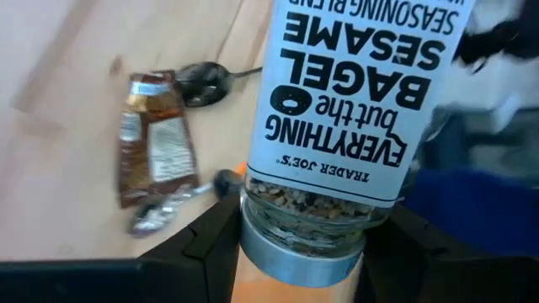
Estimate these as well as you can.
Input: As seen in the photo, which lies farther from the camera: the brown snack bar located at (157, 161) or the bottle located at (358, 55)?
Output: the brown snack bar
